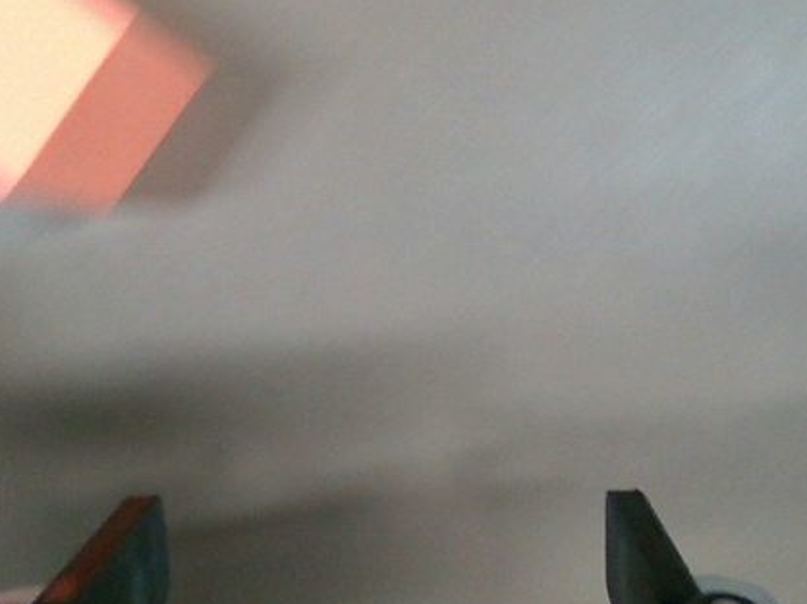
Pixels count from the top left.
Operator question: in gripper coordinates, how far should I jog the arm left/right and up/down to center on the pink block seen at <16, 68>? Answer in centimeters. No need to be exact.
left: 10 cm / up: 10 cm
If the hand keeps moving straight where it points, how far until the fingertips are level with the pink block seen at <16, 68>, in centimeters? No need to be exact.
around 5 cm
